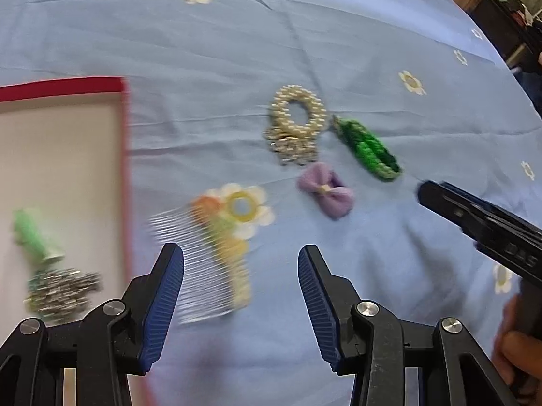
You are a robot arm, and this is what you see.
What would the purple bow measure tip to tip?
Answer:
Around 0.051 m, longest side.
